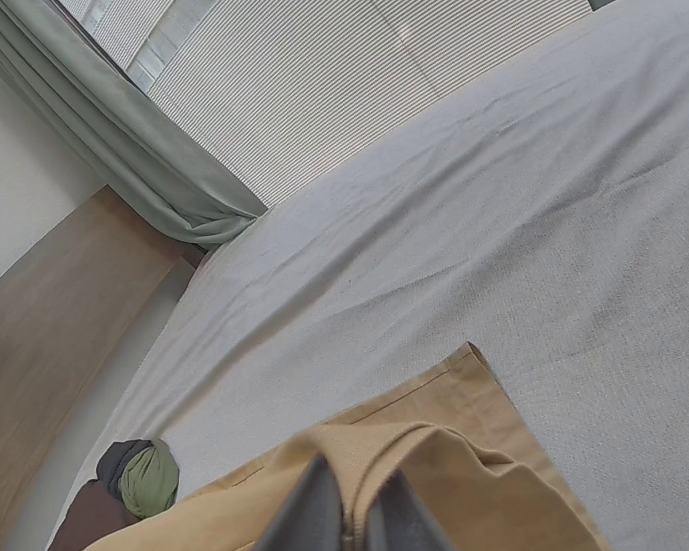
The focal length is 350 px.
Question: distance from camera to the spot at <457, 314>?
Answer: 0.303 meters.

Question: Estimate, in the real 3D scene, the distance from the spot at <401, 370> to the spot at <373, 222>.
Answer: 0.279 meters.

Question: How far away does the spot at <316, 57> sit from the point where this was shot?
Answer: 0.937 meters.

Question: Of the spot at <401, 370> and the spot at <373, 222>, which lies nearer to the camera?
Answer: The spot at <401, 370>.

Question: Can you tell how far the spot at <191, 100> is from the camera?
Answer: 1.054 meters.

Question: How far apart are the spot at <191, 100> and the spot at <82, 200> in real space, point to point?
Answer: 0.532 meters.

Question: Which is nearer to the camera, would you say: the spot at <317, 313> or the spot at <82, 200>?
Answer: The spot at <317, 313>.

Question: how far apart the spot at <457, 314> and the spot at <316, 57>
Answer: 0.958 meters.

